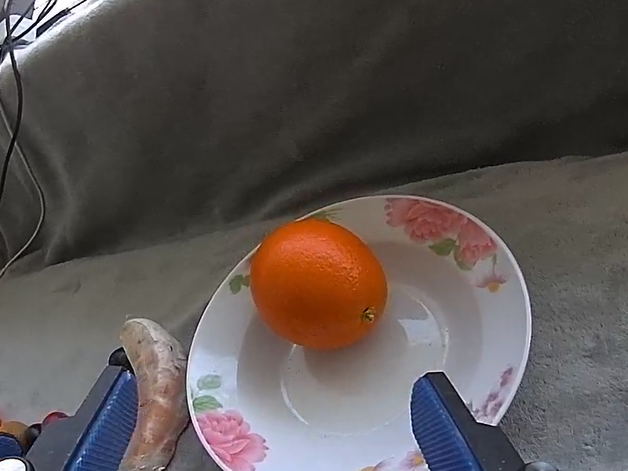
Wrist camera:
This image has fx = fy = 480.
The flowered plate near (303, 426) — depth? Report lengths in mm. Around 229 mm.
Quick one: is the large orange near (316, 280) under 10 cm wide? yes
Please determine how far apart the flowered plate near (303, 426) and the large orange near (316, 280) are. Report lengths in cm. Close to 7.5 cm.
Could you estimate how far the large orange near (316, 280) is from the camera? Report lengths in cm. About 22.2 cm.
